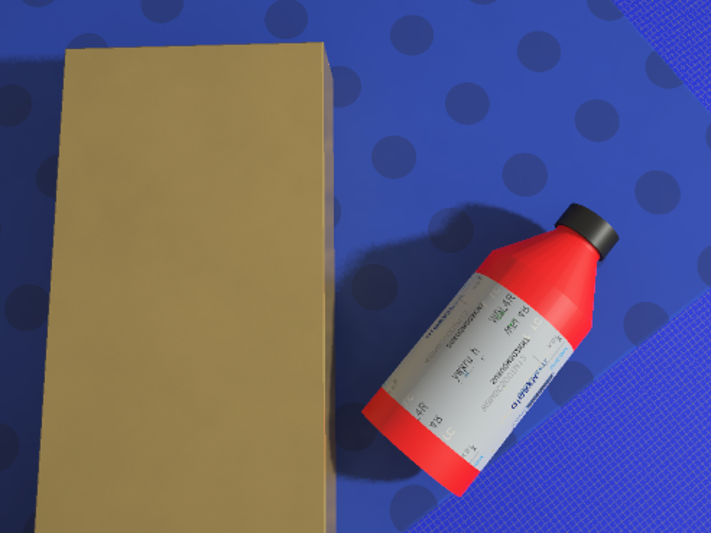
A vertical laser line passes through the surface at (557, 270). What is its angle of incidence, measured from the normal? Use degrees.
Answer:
32
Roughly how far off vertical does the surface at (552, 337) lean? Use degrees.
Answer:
57
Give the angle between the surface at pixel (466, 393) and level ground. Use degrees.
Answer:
2
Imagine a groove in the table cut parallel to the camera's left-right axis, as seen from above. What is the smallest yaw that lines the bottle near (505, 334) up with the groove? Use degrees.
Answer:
50
